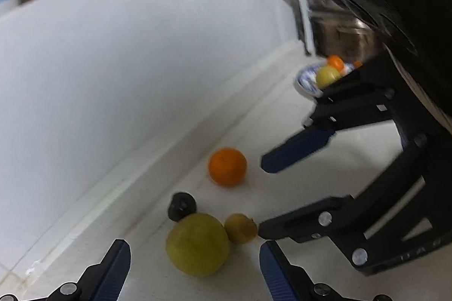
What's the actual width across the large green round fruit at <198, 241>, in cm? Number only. 4.4
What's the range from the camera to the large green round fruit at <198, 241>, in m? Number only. 0.153
